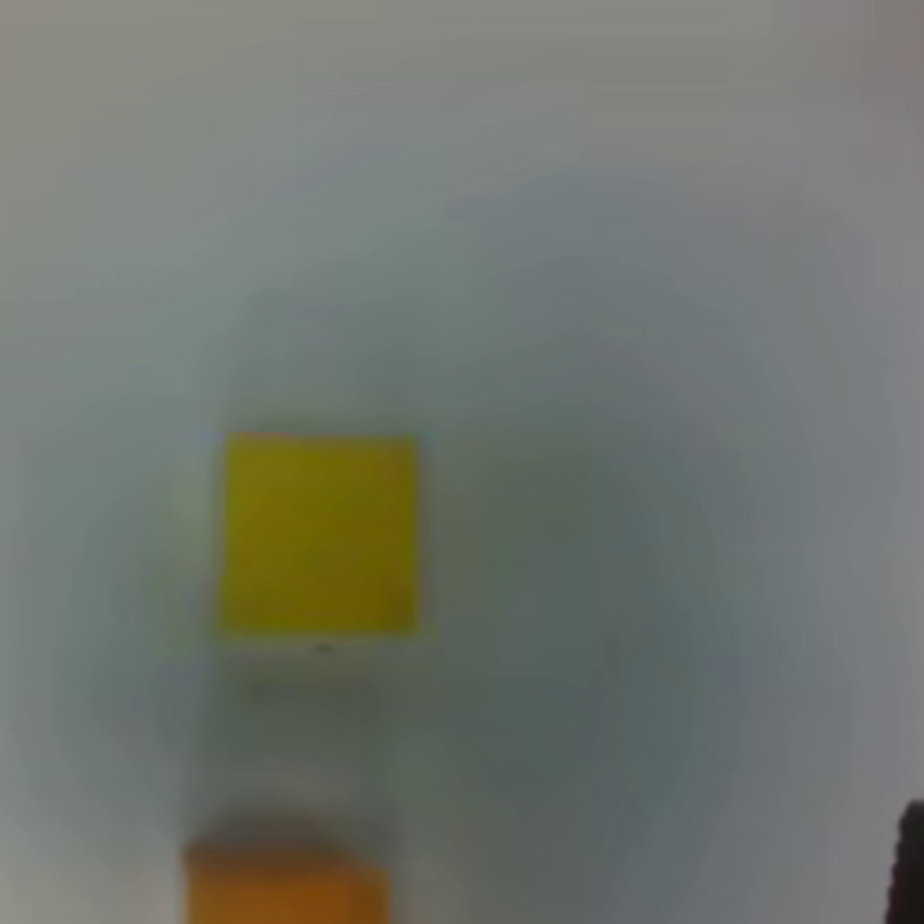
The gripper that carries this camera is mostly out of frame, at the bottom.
Please report the distance between the fingertips and the yellow block at 320,529. Report lengths in meters. Digits only.
Answer:
0.155
